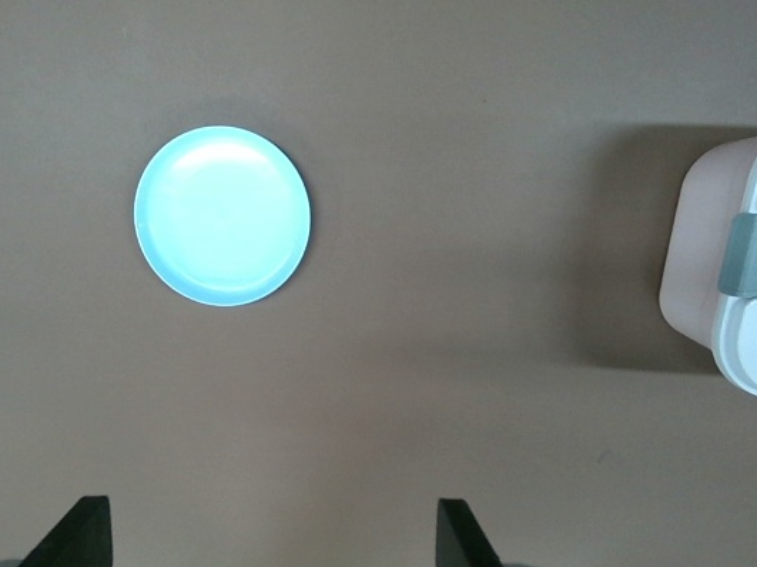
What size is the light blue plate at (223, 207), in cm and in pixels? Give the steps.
True size ≈ 18.4 cm
Opposite edges: (222, 127), (222, 305)
Size in the image = 305 - 127 = 178 px
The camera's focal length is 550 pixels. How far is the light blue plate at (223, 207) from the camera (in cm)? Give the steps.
Depth = focal length × true size / size in the image = 550 × 18.4 / 178 = 56.9 cm
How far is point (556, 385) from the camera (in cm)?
61.7
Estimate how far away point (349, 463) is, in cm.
65.6
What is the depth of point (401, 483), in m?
0.66
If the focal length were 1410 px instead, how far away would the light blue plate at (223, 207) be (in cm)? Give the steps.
Depth = focal length × true size / size in the image = 1410 × 18.4 / 178 = 145.8 cm
